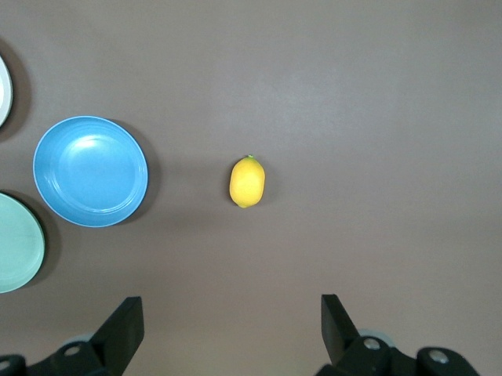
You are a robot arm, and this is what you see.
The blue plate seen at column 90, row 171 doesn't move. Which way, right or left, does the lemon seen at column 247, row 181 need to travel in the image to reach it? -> left
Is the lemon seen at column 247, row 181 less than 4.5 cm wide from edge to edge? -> no
